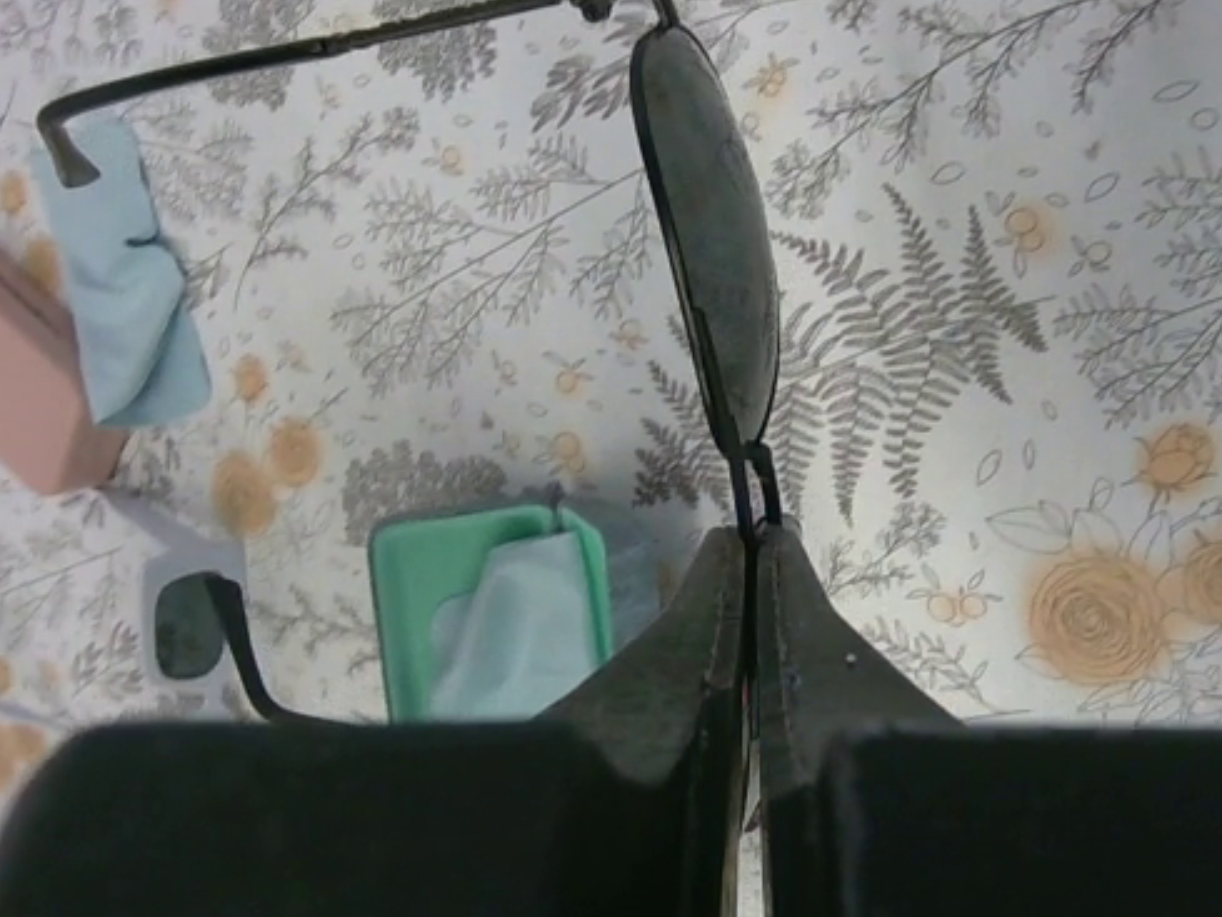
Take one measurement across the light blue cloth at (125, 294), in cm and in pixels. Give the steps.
Actual size ≈ 13.9 cm
Edge pixels: (85, 126), (157, 423)
Apparent size = √((157 - 85)² + (423 - 126)²) = 306 px
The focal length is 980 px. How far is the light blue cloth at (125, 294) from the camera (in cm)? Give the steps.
Distance from the camera = focal length × actual size / apparent size = 980 × 13.9 / 306 = 44.5 cm
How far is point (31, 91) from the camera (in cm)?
45.5
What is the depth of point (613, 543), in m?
0.306
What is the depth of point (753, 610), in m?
0.109
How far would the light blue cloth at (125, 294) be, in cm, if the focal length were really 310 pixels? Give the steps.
Distance from the camera = focal length × actual size / apparent size = 310 × 13.9 / 306 = 14.1 cm
